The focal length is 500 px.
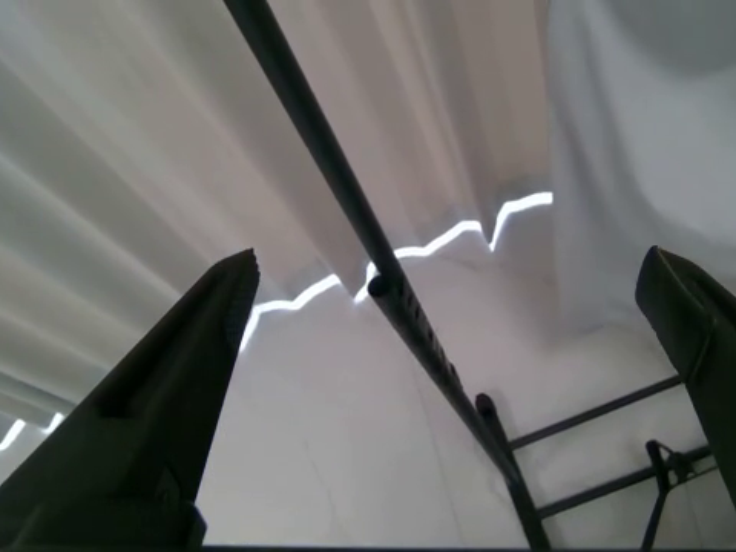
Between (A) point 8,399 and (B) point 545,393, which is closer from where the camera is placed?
(B) point 545,393

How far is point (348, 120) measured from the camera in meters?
1.148

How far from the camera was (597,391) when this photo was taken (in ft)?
3.488

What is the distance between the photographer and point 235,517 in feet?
4.021

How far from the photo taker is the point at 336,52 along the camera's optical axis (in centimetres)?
102.5

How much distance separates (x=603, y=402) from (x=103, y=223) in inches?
47.09

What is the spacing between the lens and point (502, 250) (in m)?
1.375

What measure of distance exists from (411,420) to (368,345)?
25.5cm

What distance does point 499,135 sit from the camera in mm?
1254

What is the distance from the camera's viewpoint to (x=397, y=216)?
55.11 inches

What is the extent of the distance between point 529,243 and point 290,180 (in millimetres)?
663

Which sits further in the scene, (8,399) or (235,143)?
(8,399)

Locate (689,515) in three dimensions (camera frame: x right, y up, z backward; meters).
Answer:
(0.597, -0.446, -0.867)

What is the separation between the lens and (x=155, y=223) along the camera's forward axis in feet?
4.106

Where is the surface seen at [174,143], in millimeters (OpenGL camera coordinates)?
(-412, 284, -1098)

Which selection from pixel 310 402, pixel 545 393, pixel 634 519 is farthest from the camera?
pixel 310 402

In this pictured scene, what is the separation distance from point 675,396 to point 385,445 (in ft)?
2.134

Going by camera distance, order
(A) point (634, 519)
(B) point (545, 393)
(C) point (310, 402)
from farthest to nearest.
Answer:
(C) point (310, 402) → (B) point (545, 393) → (A) point (634, 519)

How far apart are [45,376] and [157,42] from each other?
1.044 m

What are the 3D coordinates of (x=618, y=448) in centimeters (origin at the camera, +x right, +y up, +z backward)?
(51.5, -35.5, -97.8)

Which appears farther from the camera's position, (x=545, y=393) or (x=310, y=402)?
(x=310, y=402)

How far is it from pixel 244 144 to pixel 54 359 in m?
0.873

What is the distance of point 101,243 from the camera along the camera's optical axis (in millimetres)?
1225
